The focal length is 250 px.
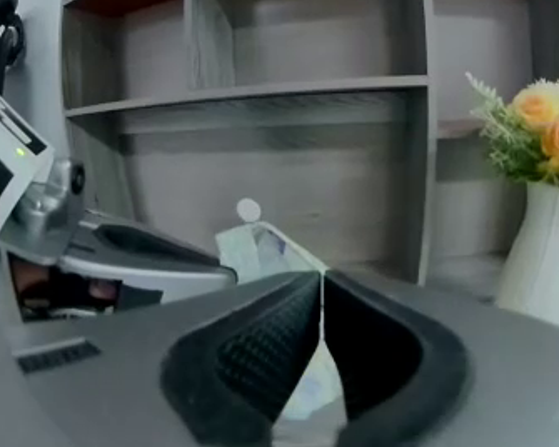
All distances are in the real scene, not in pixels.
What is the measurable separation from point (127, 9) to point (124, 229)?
505mm

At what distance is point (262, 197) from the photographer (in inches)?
19.32

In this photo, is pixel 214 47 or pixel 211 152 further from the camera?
pixel 211 152

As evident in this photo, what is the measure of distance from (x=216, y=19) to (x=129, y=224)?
0.330 meters

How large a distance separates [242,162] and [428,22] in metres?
0.378

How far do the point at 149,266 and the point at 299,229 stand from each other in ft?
1.255

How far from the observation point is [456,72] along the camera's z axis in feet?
0.969

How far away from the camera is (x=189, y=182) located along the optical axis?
51.9 centimetres

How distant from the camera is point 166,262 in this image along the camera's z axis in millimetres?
148

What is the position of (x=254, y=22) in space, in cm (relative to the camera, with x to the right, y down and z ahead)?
(-5.5, -33.6, 34.2)

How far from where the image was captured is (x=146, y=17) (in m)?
0.379

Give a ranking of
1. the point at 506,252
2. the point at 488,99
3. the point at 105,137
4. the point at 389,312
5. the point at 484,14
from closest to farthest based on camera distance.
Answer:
the point at 389,312 → the point at 488,99 → the point at 484,14 → the point at 506,252 → the point at 105,137

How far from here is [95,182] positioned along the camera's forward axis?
48.0 centimetres

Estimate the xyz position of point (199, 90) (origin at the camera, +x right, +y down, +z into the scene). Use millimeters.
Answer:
(-110, -166, 293)

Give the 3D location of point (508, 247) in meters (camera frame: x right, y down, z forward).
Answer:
(0.462, 0.083, 0.414)

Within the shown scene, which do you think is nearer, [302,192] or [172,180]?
[302,192]

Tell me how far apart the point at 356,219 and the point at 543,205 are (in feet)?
1.037

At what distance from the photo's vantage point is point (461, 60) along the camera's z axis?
283 mm

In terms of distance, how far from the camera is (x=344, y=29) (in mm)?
312

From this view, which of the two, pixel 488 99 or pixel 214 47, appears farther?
pixel 214 47

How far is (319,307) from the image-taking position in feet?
0.394

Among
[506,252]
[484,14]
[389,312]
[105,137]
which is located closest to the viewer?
[389,312]

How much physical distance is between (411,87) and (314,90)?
0.409 ft
